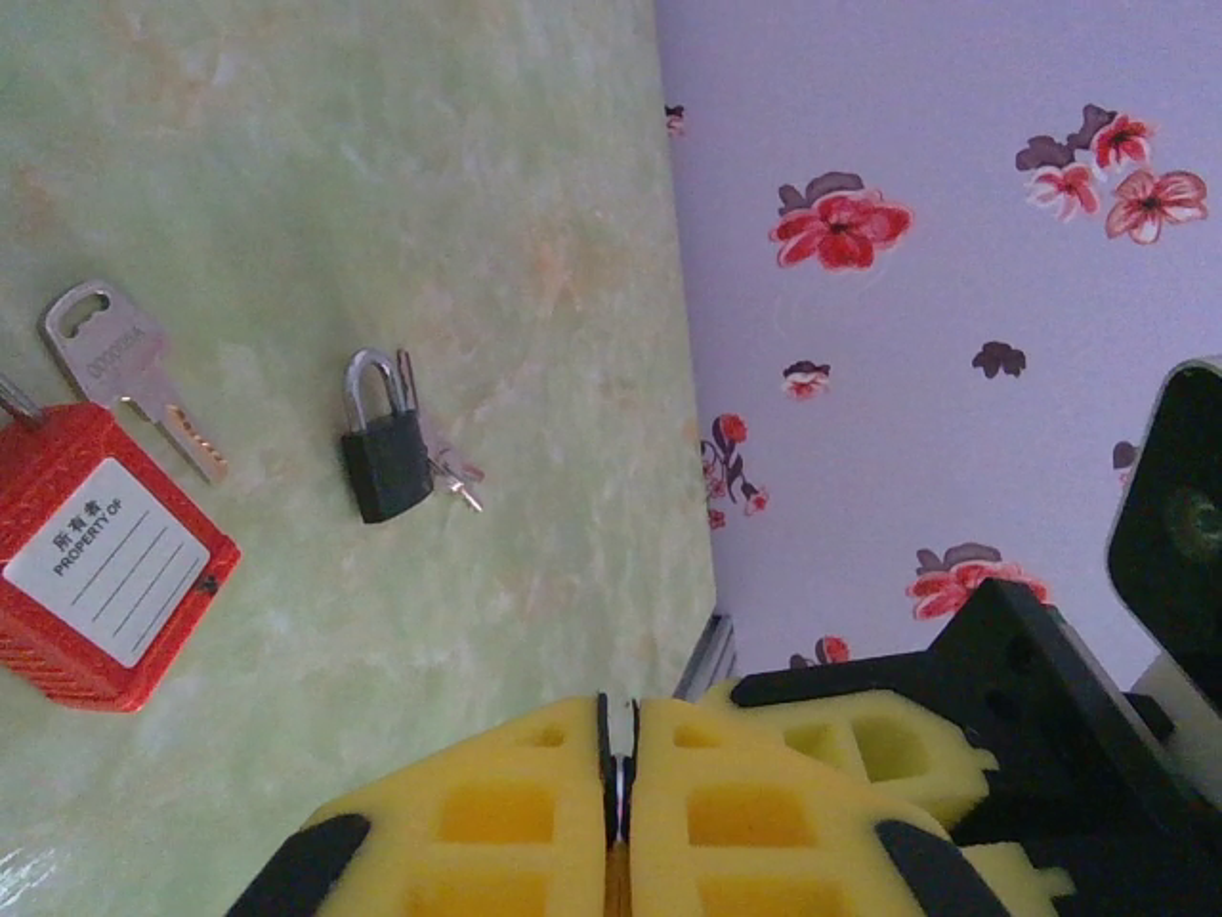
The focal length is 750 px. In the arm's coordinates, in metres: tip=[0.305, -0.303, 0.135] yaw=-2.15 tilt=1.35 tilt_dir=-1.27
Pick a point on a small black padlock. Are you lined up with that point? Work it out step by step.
Small black padlock: at (384, 459)
Where the gripper would land, going straight down: (62, 688)
Offset right in the picture: about 0.084 m
Offset up in the picture: about 0.071 m
Picture right, in the arm's axes = (cos(yaw), sin(yaw)) = (cos(-2.15), sin(-2.15)) = (-0.547, -0.837)
Picture up, in the arm's axes = (-sin(yaw), cos(yaw)) = (0.837, -0.547)
Move = offset right * picture right + offset up * picture up = 0.084 * (-0.547, -0.837) + 0.071 * (0.837, -0.547) = (0.013, -0.109) m
New position = tip + move = (0.305, -0.303) + (0.013, -0.109) = (0.318, -0.412) m
Length of the move = sqrt(0.013^2 + (-0.109)^2) = 0.110 m
Lined up (within 0.02 m)? 0.110 >= 0.02, so no
